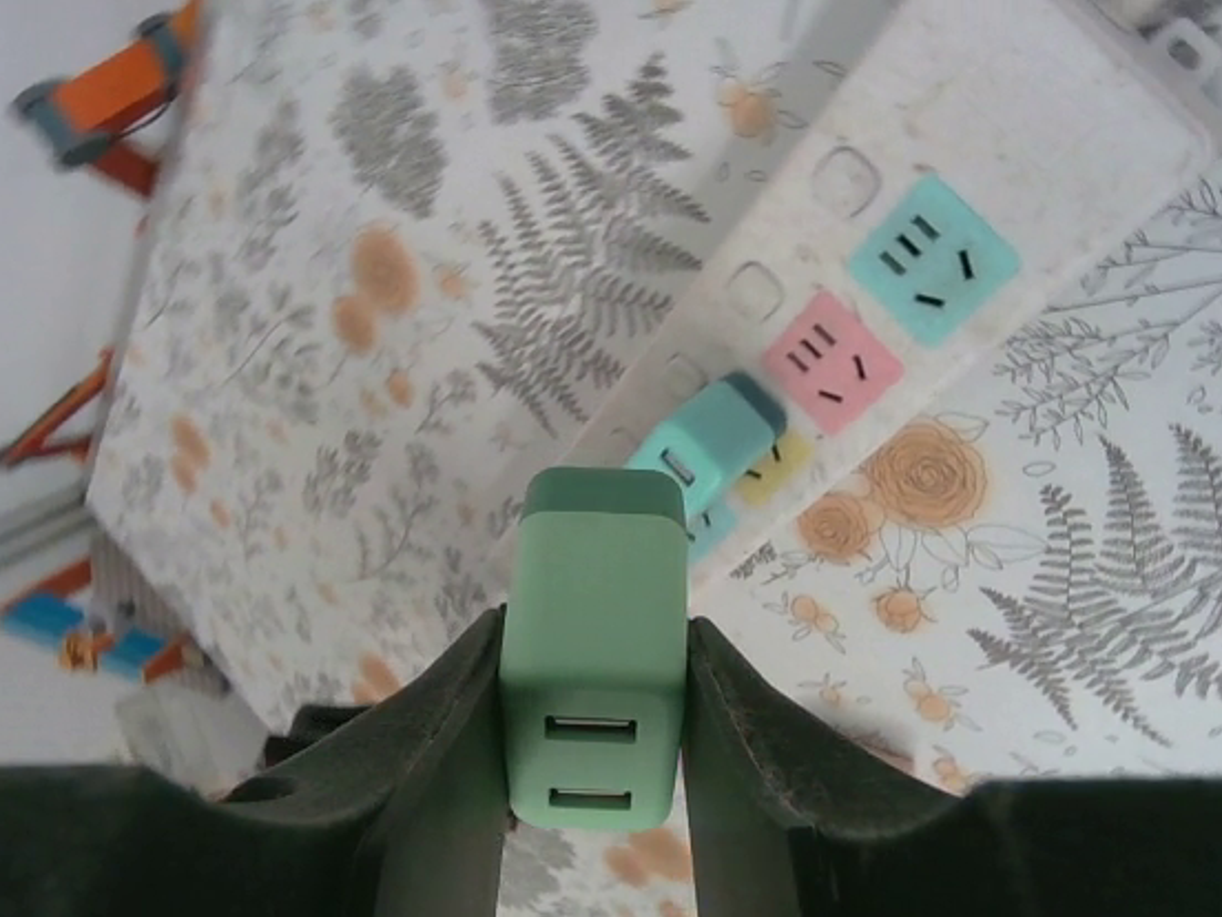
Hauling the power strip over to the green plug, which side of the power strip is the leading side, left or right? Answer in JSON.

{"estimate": "left"}

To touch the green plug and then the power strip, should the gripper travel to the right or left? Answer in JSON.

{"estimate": "right"}

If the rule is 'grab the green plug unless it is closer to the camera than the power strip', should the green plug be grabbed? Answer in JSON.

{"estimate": "no"}

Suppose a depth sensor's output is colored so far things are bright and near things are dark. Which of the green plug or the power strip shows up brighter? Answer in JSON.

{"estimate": "the power strip"}

